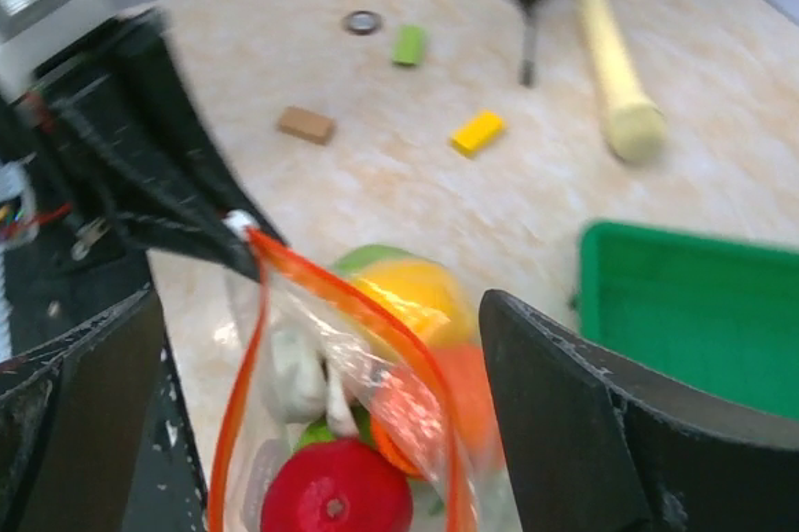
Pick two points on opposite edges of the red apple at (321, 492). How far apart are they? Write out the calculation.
Actual span: about 6.8 cm
Endpoints: (267, 492), (410, 492)
Span in pixels = 410 - 267 = 143 px
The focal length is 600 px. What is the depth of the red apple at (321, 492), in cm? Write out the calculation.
Distance = focal length * actual span / span in pixels = 600 * 6.8 / 143 = 28.5 cm
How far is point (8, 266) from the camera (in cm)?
50.3
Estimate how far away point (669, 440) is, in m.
0.068
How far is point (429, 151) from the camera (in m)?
0.552
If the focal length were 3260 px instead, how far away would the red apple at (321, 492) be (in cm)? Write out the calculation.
Distance = focal length * actual span / span in pixels = 3260 * 6.8 / 143 = 155.0 cm
